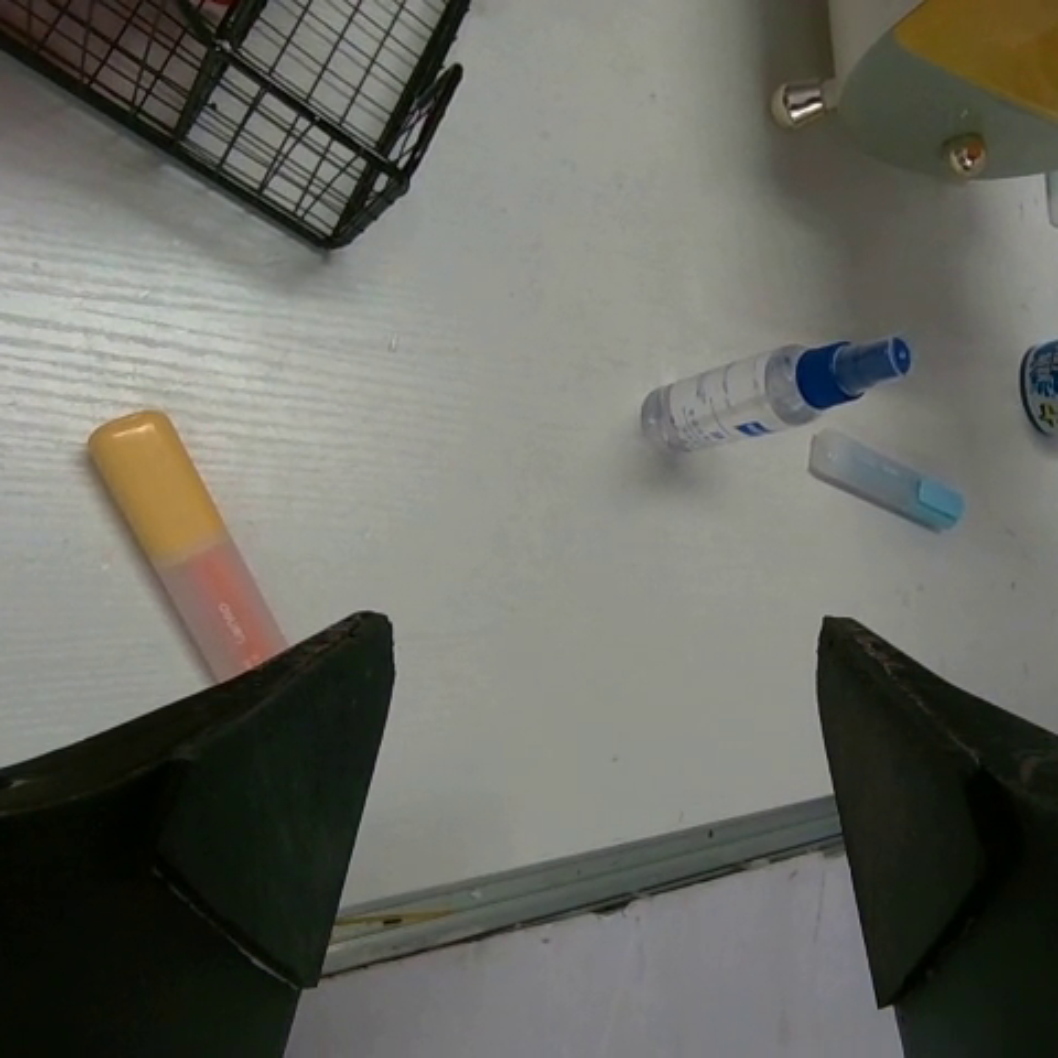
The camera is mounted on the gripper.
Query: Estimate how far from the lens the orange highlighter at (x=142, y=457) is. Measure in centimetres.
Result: 25.7 cm
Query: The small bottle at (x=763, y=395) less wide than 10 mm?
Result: No
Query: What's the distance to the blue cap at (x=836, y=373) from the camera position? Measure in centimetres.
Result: 30.8 cm
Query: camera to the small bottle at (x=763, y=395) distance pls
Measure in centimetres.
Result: 33.1 cm
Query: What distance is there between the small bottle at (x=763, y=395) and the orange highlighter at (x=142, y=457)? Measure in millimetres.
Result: 212 mm
